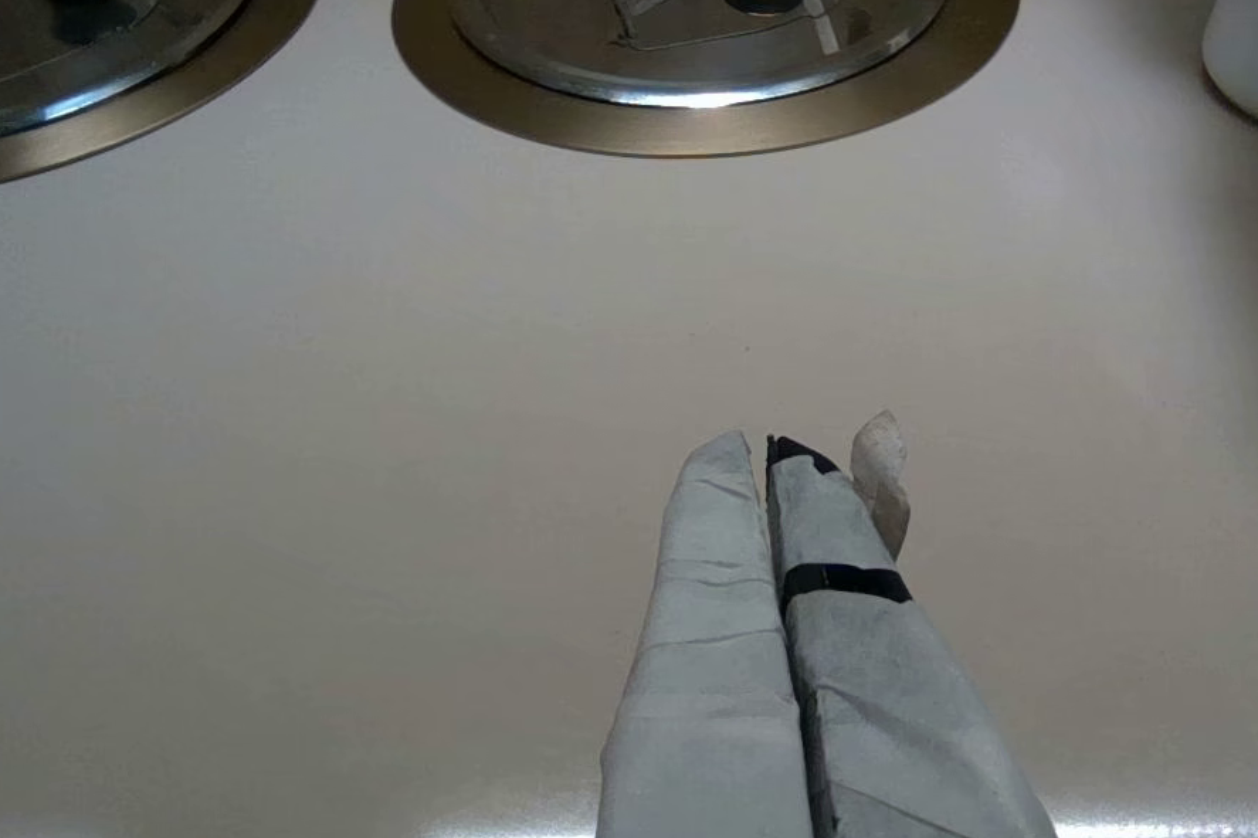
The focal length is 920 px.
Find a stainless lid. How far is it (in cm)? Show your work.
Location: (617, 47)
Edge pixels: (480, 50), (899, 50)
Apparent size = 899 - 480 = 419 px
Actual size ~ 19.2 cm
Distance from the camera = focal length * actual size / apparent size = 920 * 19.2 / 419 = 42.2 cm
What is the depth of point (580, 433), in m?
0.293
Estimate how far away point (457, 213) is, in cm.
36.3
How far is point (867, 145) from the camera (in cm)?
37.8
